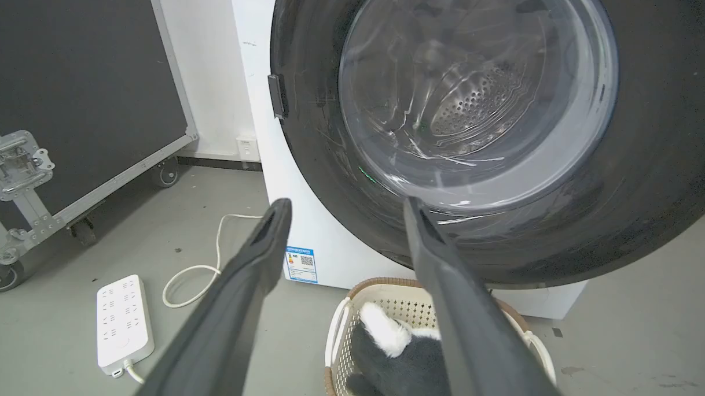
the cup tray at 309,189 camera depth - can't see any cup tray
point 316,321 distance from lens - 629 mm
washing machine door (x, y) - 479,104
